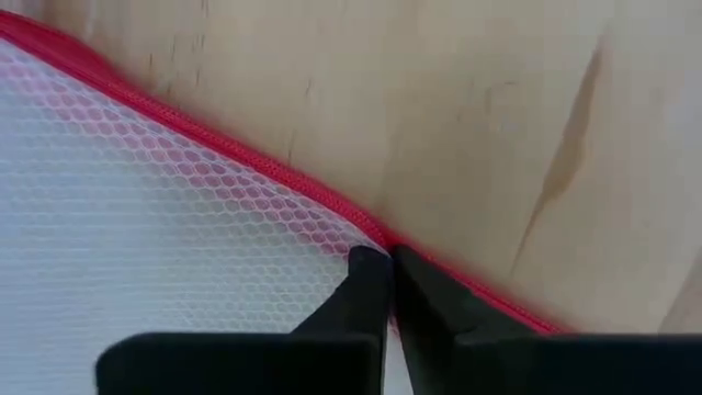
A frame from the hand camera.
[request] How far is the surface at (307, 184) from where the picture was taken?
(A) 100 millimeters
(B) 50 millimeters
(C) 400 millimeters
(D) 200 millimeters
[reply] (A)
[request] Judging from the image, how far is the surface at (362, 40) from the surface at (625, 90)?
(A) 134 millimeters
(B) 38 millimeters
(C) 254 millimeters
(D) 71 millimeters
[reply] (D)
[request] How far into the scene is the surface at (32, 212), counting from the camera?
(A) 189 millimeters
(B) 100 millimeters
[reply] (B)
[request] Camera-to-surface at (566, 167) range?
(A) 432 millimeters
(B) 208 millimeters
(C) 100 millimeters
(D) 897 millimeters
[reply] (C)
